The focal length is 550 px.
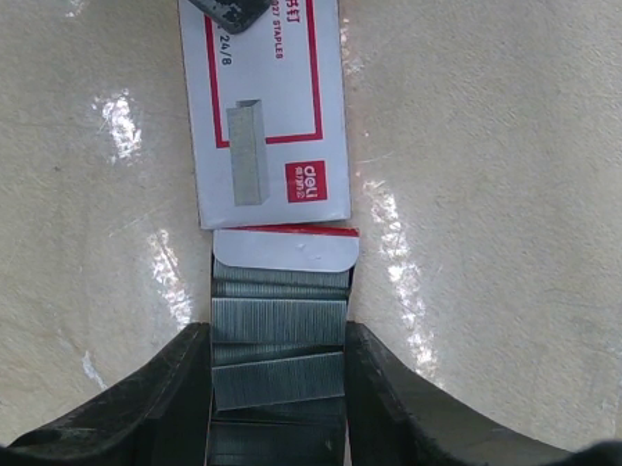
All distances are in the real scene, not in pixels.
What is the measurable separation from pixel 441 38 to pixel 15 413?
0.521ft

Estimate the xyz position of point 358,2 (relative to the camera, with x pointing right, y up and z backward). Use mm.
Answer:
(12, 60, -147)

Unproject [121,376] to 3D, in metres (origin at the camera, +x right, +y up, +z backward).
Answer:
(-0.054, -0.041, -0.151)

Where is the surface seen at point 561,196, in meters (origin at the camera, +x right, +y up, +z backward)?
(0.068, 0.010, -0.152)

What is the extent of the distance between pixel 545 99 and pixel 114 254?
12.4 centimetres

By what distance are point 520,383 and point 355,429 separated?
6.5cm

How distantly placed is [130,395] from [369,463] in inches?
1.71

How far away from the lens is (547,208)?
0.152 m

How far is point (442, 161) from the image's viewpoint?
0.493ft

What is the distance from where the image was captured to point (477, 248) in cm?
15.2

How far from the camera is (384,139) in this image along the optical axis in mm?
149

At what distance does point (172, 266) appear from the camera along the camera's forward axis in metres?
0.150

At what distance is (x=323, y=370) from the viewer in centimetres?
13.9

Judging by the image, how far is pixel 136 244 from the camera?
0.149 m

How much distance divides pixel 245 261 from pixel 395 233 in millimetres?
42

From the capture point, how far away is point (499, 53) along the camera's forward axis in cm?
14.9

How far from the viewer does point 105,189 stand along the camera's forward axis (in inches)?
5.81

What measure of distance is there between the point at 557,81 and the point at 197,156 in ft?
0.318
